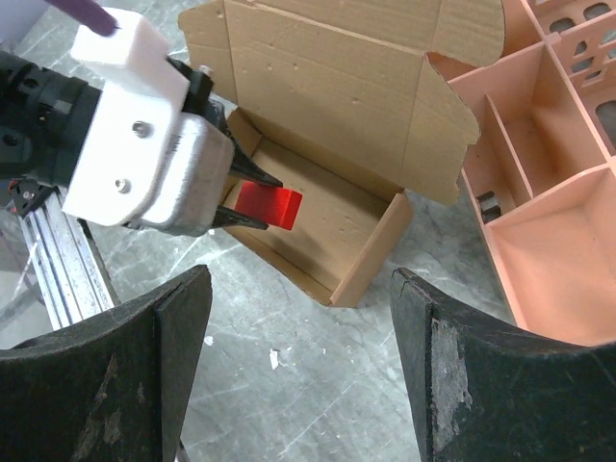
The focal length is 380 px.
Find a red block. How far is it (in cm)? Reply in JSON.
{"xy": [274, 206], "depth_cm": 28.0}
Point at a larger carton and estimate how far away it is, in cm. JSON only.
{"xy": [330, 79], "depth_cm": 25.0}
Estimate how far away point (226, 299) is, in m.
0.357
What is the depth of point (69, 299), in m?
0.443
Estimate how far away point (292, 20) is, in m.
0.245
